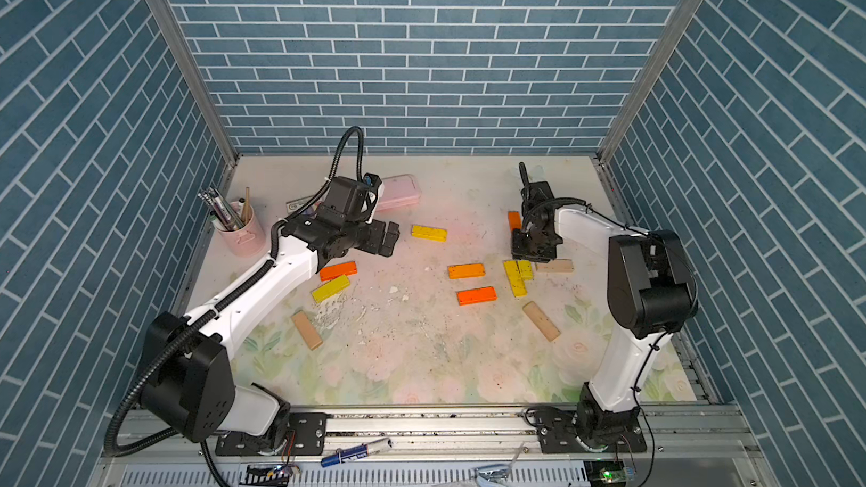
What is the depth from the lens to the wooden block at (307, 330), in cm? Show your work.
Edges: (296, 313), (318, 347)
Real span ≈ 9.4 cm
Span in the image = √((318 − 296)² + (347 − 313)²) = 40 px
Focal length ≈ 390 px
Distance = focal length × real span ÷ span in the image = 390 × 9.4 ÷ 40 = 91.7 cm
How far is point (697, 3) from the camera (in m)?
0.881
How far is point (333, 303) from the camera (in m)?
0.925
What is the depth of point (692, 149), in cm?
90.2
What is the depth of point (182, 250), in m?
1.012
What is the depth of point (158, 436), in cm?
44.5
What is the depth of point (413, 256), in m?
1.006
